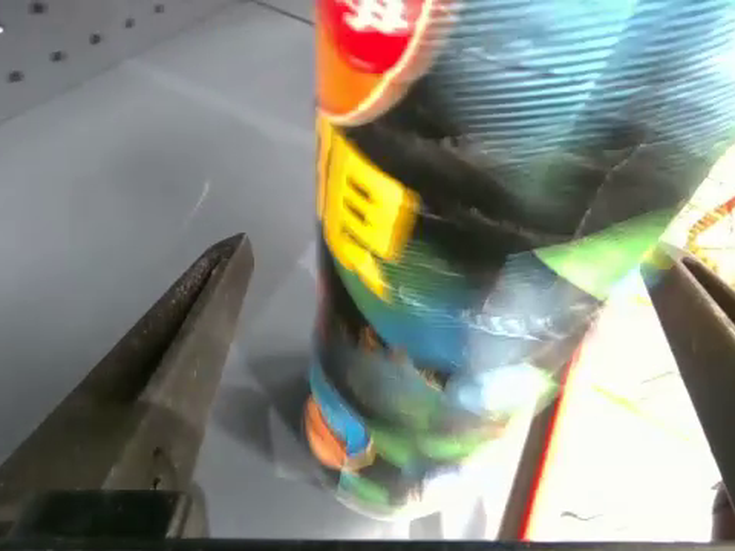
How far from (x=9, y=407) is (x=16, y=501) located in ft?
0.352

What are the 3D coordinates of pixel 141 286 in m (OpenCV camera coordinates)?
(-0.080, 0.004, 0.185)

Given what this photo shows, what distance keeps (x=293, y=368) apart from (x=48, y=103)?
17.8cm

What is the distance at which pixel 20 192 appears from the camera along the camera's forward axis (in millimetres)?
203

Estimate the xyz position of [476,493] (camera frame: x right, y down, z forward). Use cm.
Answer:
(3.5, 6.9, 15.6)

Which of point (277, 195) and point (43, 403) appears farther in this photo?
point (277, 195)

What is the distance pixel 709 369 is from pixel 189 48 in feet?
0.996

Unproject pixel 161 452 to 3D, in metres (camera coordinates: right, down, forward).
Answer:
(-0.032, 0.027, 0.080)

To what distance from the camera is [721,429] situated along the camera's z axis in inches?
3.34

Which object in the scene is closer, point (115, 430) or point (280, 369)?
point (115, 430)

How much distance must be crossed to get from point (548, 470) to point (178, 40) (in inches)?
11.64

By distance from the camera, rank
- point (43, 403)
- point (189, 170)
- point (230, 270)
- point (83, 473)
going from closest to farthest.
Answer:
1. point (83, 473)
2. point (230, 270)
3. point (43, 403)
4. point (189, 170)

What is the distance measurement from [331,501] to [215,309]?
0.080 m

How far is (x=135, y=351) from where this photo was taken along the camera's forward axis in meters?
0.086

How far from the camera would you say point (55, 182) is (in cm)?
21.0

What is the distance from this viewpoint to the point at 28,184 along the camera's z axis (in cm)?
20.6

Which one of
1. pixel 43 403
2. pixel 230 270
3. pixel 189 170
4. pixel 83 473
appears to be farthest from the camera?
pixel 189 170

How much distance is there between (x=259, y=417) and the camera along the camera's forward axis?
16.2 centimetres

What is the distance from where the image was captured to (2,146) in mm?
219

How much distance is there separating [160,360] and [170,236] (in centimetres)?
12.8

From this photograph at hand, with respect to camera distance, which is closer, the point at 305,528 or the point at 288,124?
the point at 305,528

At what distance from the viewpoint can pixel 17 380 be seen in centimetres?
15.6

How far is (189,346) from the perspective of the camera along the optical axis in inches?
3.49
